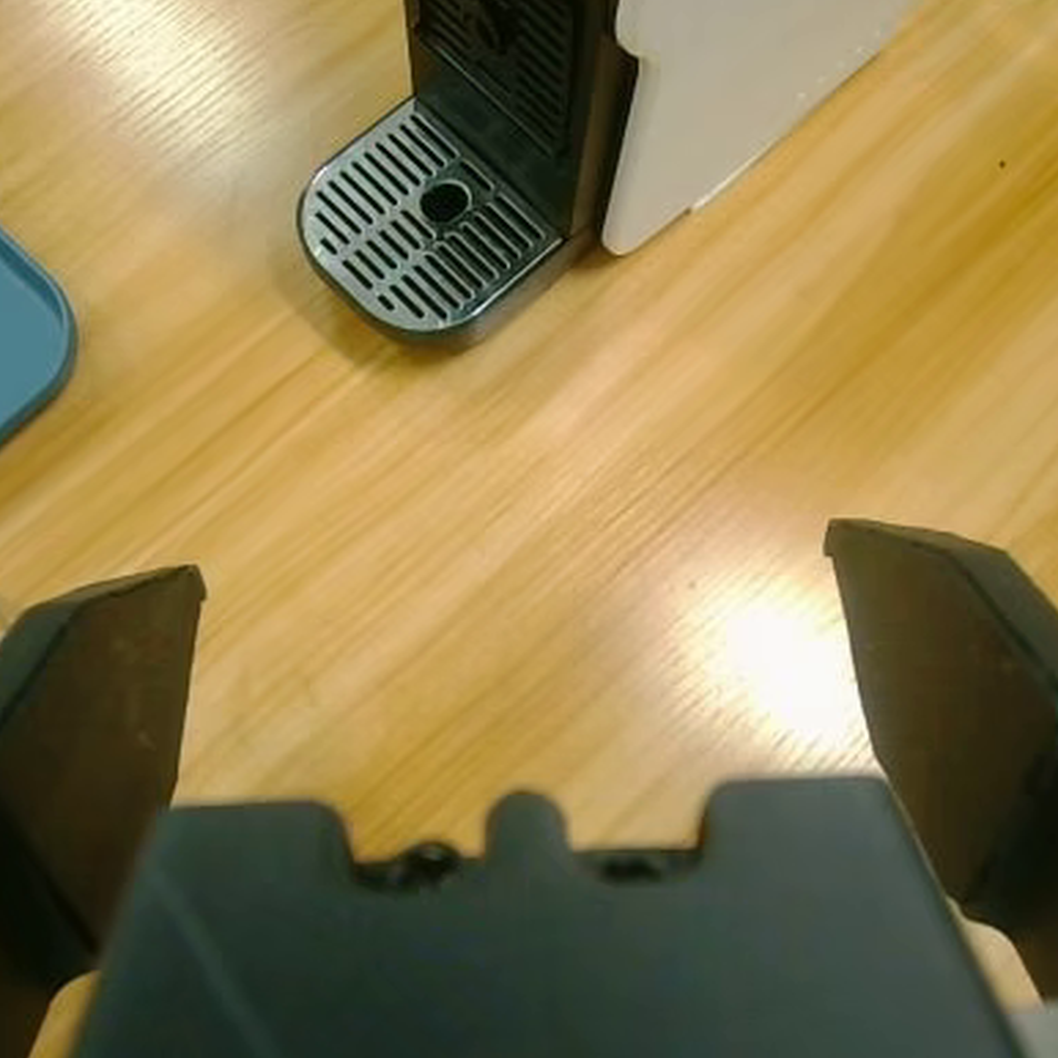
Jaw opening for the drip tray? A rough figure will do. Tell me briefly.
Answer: It's about 0.09 meters across.
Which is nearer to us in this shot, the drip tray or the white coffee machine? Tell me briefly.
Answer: The white coffee machine is closer.
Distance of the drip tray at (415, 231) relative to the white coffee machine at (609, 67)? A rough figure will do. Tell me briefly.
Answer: It's about 0.09 meters.
